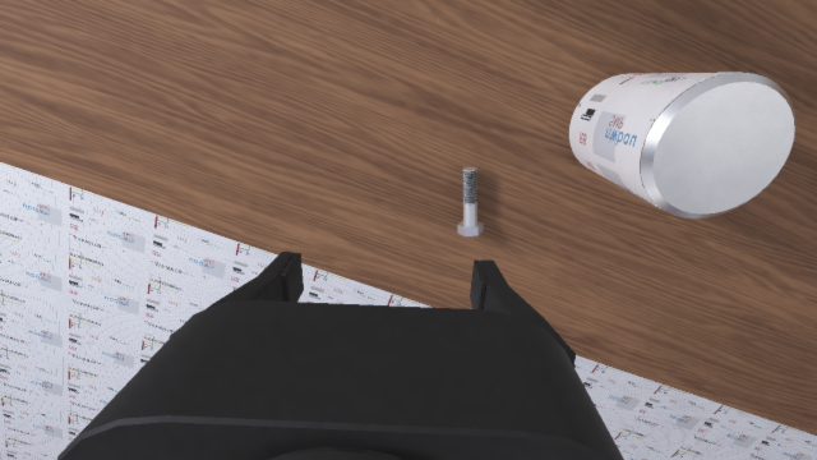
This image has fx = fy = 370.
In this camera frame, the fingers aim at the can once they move up.
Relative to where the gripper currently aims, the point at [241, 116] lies 13 centimeters left and 6 centimeters up.
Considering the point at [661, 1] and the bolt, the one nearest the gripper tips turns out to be the bolt.
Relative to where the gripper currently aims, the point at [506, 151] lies 9 centimeters right and 3 centimeters up.
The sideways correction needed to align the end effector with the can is 15 centimeters right.
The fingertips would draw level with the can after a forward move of 4 centimeters.
